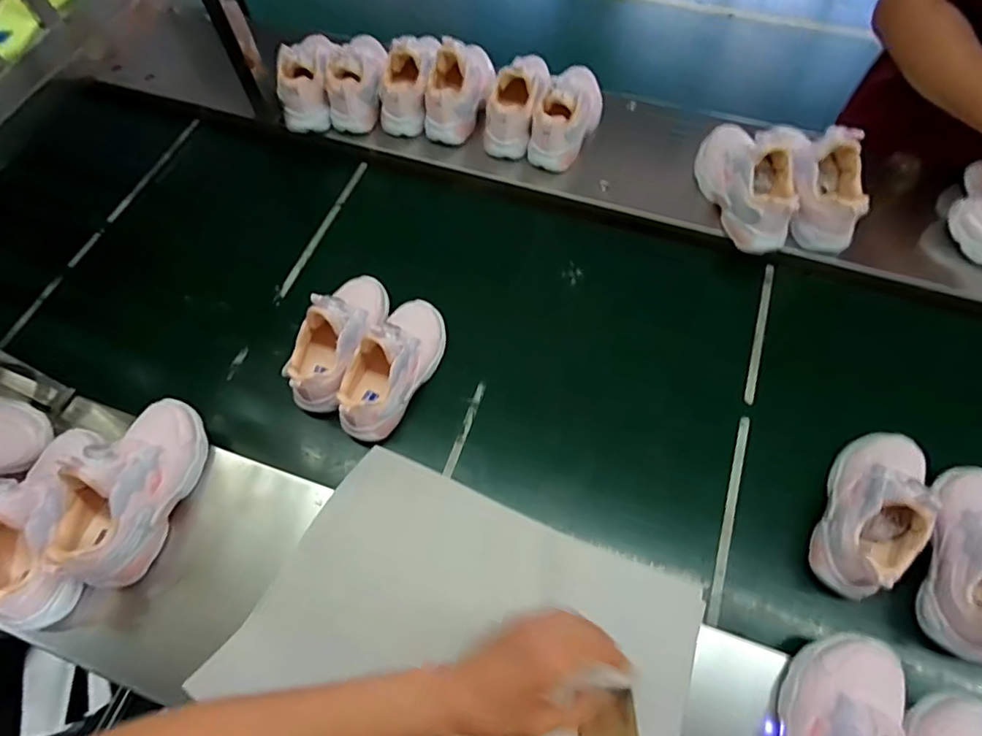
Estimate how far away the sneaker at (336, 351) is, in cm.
66.1
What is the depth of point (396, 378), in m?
0.615
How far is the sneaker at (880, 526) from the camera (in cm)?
57.2
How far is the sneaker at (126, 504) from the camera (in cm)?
55.4
